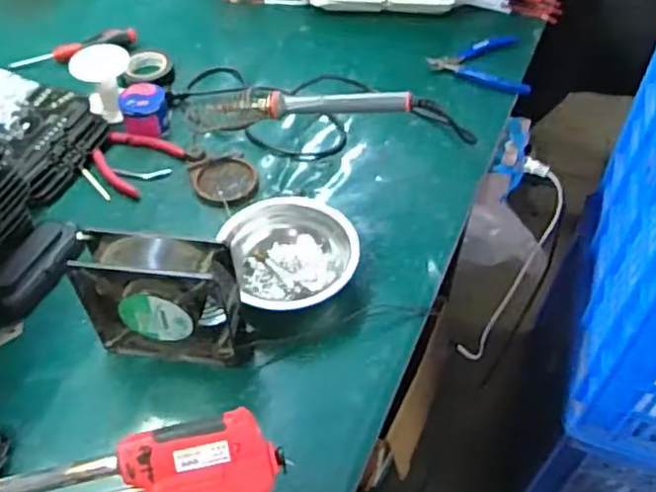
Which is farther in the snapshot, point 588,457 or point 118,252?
point 588,457

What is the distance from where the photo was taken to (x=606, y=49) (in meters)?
1.274

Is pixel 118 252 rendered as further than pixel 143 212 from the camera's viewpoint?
No

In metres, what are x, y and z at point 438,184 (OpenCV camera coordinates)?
(0.114, -0.064, 0.677)

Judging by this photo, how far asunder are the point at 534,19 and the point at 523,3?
5.9 centimetres

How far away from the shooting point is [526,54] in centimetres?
83.5

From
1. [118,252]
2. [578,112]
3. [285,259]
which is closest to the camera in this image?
[118,252]

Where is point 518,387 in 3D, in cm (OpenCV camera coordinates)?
(35.2, 26.3, 121.1)

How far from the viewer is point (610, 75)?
1.276 meters

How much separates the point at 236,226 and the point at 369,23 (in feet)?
1.501

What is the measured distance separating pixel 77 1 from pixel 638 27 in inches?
38.48

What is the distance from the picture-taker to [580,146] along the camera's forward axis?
5.216 feet

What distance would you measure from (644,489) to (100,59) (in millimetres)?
900

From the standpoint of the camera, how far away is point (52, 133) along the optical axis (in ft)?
2.230

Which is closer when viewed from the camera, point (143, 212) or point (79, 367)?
point (79, 367)

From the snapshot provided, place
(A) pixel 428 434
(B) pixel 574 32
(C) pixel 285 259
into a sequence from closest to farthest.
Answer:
(C) pixel 285 259 < (A) pixel 428 434 < (B) pixel 574 32

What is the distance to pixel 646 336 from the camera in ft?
2.210

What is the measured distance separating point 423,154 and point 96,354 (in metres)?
0.396

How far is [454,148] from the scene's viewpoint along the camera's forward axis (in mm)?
712

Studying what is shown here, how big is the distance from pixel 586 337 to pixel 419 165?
14.42 inches

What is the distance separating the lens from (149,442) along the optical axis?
0.374 m

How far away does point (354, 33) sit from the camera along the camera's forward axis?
2.903ft

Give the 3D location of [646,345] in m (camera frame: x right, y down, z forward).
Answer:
(0.328, 0.103, 0.681)
